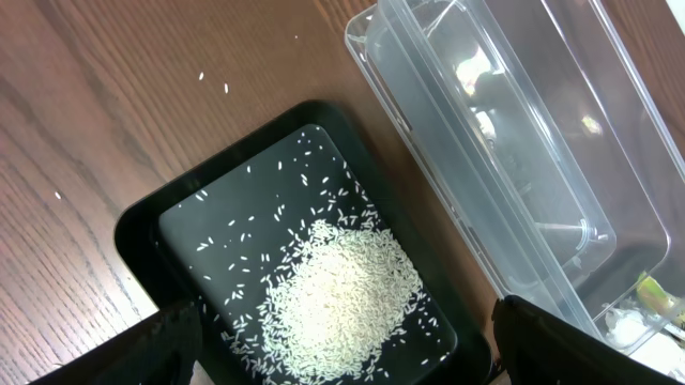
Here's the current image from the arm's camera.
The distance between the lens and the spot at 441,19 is 33 centimetres.
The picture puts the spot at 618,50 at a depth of 25 centimetres.
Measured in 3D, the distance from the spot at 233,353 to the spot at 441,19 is 35 centimetres.
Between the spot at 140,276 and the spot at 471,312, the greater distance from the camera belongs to the spot at 471,312.
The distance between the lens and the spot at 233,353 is 28 centimetres.
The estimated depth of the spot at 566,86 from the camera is 29 centimetres.
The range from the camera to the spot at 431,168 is 32 centimetres.
